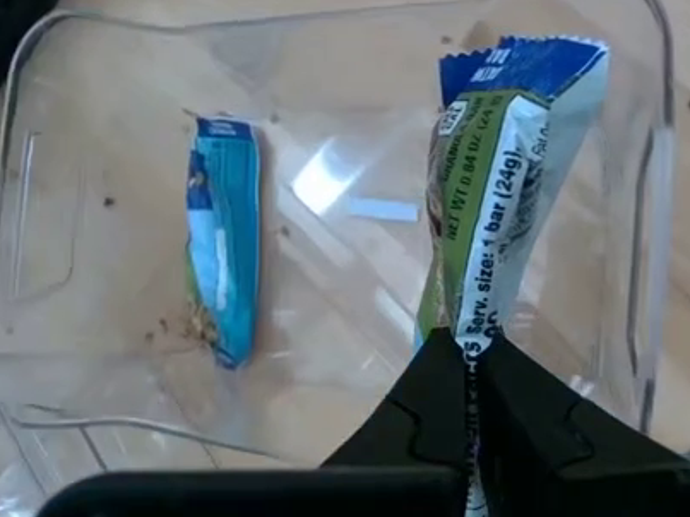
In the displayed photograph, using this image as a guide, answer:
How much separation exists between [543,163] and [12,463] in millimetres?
429

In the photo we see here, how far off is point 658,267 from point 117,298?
12.35 inches

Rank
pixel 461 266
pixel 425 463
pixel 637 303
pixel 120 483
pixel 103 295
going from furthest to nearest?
pixel 103 295 → pixel 637 303 → pixel 461 266 → pixel 425 463 → pixel 120 483

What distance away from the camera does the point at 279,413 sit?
31.1cm

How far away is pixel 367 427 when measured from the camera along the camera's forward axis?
0.07m

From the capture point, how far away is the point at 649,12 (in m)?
0.23

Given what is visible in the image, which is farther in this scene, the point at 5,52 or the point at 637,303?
the point at 5,52

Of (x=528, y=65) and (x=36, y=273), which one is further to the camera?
(x=36, y=273)

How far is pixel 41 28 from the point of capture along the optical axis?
1.351 ft

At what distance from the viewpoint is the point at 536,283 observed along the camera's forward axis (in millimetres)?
251

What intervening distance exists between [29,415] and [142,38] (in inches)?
10.30

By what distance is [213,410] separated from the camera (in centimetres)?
33.1

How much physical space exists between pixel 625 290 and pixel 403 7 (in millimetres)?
182

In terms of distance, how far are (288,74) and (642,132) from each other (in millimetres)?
191

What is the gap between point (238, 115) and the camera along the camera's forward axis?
33.2 centimetres

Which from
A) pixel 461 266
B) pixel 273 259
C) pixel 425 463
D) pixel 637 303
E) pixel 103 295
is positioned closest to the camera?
pixel 425 463

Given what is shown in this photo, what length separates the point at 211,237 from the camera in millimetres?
296

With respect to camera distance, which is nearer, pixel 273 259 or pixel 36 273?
pixel 273 259

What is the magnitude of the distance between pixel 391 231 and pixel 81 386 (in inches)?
9.23

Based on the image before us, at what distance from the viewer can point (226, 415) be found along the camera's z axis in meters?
0.33

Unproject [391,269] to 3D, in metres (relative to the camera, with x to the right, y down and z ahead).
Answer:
(0.025, 0.006, 0.285)

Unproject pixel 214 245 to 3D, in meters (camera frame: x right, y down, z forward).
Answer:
(-0.066, -0.007, 0.296)

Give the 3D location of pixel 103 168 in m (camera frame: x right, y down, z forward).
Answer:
(-0.156, -0.059, 0.380)
